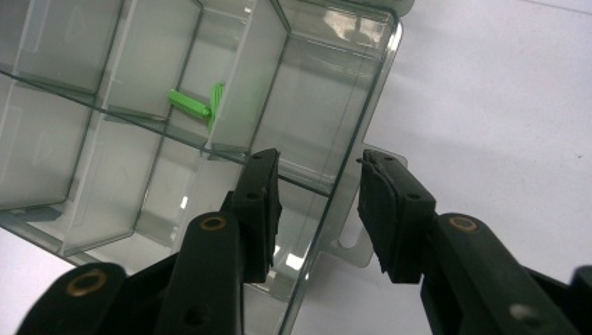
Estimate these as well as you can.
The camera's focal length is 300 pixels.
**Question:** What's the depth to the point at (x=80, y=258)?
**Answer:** 12.8 centimeters

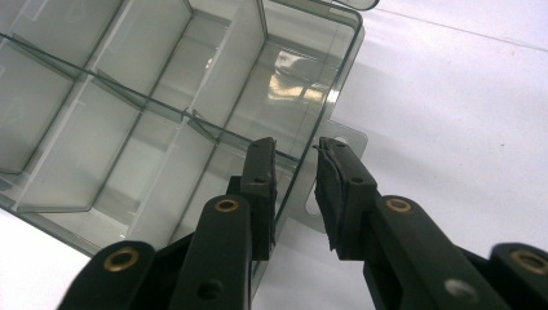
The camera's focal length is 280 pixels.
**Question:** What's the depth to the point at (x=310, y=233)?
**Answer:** 13.8 centimeters

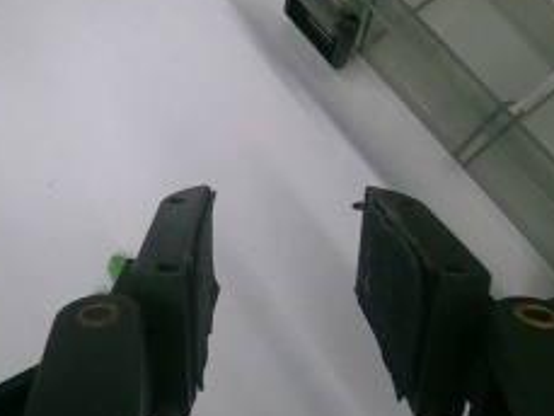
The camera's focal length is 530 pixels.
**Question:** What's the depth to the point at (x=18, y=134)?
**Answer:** 17.1 centimeters

